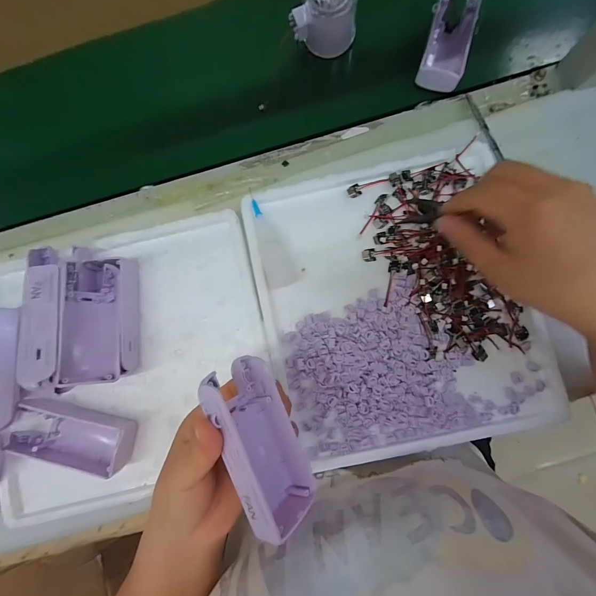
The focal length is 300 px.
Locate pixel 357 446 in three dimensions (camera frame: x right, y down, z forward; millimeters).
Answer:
(55, 138, 273)

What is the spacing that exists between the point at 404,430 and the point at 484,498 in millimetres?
80

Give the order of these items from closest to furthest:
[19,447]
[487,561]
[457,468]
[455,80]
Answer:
[487,561]
[457,468]
[19,447]
[455,80]

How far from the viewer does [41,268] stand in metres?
0.270

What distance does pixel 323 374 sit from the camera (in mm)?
279

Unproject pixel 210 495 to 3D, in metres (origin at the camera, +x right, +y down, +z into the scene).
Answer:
(-0.060, 0.137, 0.206)

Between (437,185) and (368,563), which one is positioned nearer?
(368,563)

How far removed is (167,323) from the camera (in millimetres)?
308

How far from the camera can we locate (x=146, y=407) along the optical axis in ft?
0.972

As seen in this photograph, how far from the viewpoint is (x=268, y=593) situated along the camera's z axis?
174mm

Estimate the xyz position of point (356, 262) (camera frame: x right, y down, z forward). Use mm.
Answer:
(59, -34, 299)

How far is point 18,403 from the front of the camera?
274 millimetres

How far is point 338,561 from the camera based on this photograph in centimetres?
17.8

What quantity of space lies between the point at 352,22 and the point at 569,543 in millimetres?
488

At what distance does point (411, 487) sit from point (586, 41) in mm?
444

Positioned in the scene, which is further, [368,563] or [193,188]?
[193,188]

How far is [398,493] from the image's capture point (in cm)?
20.3

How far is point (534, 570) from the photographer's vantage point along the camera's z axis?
6.10 inches

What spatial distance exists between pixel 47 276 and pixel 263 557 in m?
0.278

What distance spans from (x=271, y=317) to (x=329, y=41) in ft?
1.030

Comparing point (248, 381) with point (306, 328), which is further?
point (306, 328)

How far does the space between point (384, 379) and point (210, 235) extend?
0.223 metres

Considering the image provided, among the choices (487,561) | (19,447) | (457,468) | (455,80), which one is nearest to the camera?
(487,561)
